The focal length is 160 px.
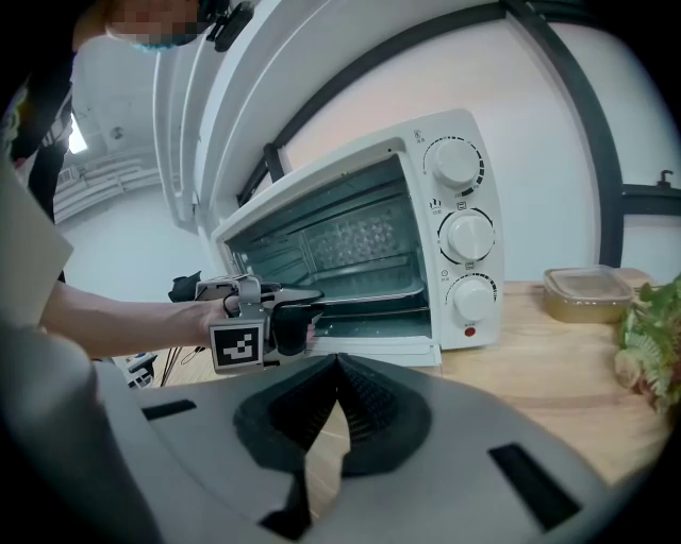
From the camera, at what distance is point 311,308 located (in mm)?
257

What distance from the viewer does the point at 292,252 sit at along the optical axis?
0.42 meters

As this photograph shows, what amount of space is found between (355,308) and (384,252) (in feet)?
0.64

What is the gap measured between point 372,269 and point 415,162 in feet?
0.95

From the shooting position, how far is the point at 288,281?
1.313 feet

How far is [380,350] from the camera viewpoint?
0.19 meters

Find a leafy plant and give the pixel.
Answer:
[650, 341]

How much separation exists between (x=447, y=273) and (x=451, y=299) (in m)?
0.03

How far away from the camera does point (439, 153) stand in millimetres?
95

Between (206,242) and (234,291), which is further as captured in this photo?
(206,242)

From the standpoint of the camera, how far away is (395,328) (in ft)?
0.76

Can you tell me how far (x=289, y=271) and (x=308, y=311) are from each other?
0.19 metres

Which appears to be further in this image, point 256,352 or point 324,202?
point 324,202

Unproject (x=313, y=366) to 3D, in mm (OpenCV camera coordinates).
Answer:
(-15, 53, 86)

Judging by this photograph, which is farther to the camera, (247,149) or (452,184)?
(247,149)

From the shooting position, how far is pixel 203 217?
5.848ft

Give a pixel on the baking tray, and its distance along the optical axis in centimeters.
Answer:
(374,296), 22.1 centimeters

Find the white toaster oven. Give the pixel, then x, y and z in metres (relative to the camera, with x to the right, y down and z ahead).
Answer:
(362, 234), at (0.059, -0.107, 0.403)

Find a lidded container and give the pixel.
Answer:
(584,293)

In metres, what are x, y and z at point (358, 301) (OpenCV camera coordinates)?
(0.027, 0.037, 0.232)

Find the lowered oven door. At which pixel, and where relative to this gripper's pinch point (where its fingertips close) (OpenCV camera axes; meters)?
(366, 347), offset (0.044, 0.044, 0.097)

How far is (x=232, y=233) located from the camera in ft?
0.79
